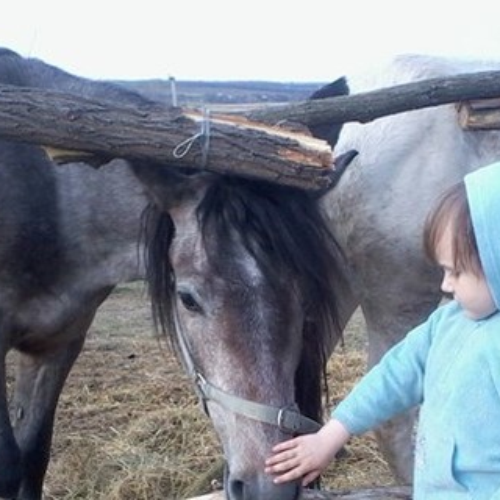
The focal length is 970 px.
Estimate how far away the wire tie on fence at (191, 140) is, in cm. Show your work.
Edges: (210, 112), (199, 161)
True span ≈ 12.6 cm
Apparent span = √((210 − 199)² + (161 − 112)²) = 50 px
Distance from the camera = focal length × true span ÷ apparent span = 970 × 12.6 ÷ 50 = 244.4 cm
